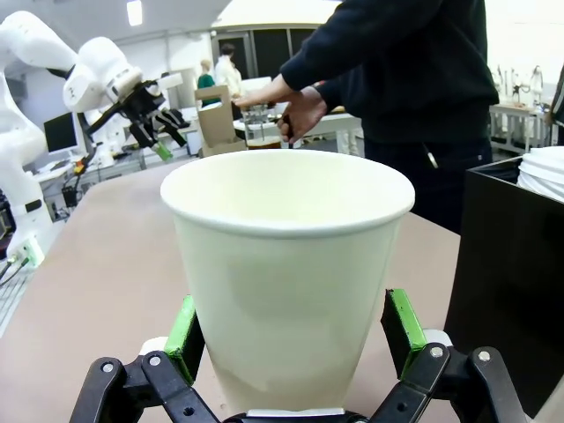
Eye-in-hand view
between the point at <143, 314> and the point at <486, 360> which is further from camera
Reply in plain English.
When the point at <143, 314> and the point at <486, 360> are compared by camera distance, the farther is the point at <143, 314>.
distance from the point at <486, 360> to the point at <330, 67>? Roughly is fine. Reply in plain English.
Taking depth into account, the point at <486, 360> and the point at <330, 67> are 51 cm apart.
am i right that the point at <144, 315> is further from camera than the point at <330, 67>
Nope
